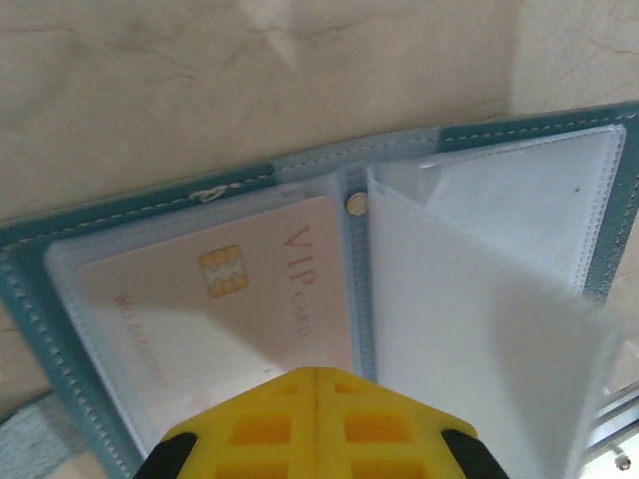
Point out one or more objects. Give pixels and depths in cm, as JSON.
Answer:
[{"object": "pale pink credit card", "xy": [230, 289], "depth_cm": 9.1}, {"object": "teal-blue card holder", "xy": [100, 215], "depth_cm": 7.8}]

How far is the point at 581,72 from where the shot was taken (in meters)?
0.115

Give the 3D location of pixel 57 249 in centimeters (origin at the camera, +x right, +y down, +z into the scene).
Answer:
(-5.1, 0.2, 7.7)

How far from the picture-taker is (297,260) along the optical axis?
0.309ft

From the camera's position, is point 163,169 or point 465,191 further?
point 465,191

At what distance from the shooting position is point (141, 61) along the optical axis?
0.071 meters

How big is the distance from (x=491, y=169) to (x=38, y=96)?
0.330ft

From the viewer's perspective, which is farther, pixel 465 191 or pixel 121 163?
pixel 465 191

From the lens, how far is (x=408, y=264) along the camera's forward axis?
0.086m

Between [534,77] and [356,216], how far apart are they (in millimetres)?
67

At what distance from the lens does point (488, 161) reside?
3.98 inches

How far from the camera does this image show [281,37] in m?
0.079

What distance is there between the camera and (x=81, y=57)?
0.068m

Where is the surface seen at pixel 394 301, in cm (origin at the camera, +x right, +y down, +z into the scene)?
(2.0, 1.5, 9.6)

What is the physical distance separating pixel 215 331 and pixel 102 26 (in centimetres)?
6.6

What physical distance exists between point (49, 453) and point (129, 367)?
34mm

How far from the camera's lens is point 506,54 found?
4.02 inches
